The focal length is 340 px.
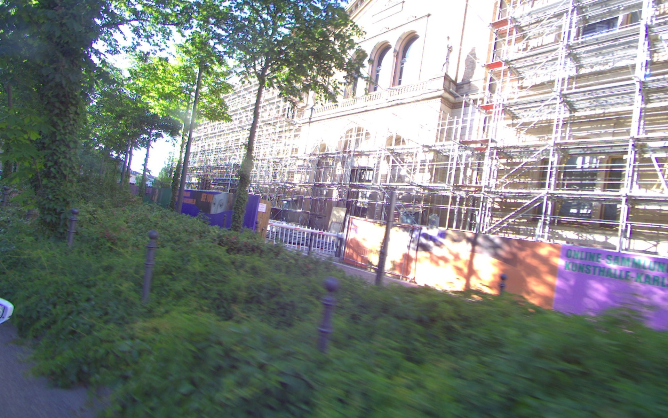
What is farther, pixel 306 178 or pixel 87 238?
pixel 306 178

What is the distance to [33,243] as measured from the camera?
4.75 metres

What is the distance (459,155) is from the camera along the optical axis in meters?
16.3

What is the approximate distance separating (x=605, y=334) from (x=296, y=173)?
21.7 metres

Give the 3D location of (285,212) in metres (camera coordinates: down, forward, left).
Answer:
(-0.47, 28.17, 4.14)

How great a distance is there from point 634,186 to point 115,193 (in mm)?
24165

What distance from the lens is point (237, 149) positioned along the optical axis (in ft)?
130

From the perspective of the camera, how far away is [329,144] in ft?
86.2

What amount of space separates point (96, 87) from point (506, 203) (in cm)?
1765

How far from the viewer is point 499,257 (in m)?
10.5

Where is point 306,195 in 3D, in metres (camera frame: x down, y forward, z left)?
(-1.81, 27.87, 2.36)

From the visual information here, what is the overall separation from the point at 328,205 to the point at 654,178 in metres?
18.0

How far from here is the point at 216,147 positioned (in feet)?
134

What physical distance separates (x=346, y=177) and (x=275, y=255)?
16.3m

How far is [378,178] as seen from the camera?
22.5 meters

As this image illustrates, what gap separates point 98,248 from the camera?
224 inches

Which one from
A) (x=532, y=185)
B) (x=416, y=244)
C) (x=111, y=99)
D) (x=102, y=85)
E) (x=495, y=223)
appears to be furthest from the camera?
(x=111, y=99)

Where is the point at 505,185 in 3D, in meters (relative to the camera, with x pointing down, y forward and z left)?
(-1.49, 16.08, -7.96)

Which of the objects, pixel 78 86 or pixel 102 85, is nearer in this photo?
pixel 78 86

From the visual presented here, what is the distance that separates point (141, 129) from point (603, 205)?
24.4 meters

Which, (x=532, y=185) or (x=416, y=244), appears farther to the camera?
(x=532, y=185)

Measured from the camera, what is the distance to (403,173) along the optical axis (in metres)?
22.1

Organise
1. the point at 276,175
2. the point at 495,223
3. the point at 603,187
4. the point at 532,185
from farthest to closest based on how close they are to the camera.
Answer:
the point at 276,175 → the point at 495,223 → the point at 532,185 → the point at 603,187
